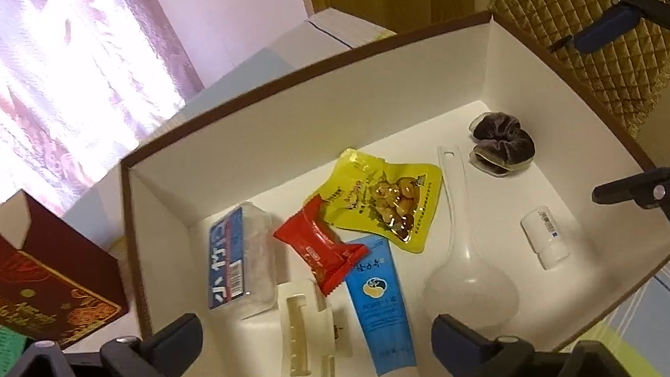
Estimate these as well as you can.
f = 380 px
- For someone being photographed and looking back at this camera, is the brown box @ (x=29, y=272) on their right or left?
= right
- To shove the brown box @ (x=29, y=272) toward the middle of the image, which side of it do you press on, left or right?
= left
